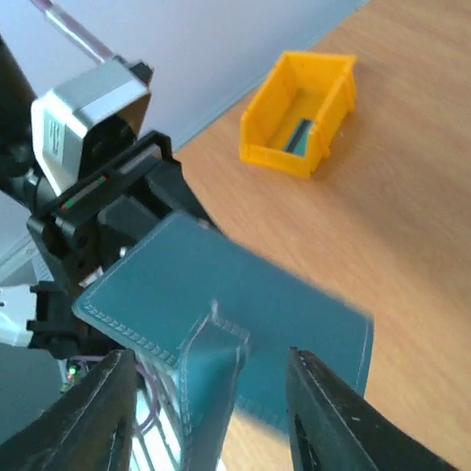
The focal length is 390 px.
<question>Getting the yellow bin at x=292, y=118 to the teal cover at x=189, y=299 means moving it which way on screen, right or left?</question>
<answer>left</answer>
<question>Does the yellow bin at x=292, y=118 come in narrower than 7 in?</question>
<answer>yep</answer>
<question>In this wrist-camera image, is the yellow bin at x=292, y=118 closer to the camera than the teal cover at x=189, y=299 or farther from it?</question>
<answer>farther</answer>
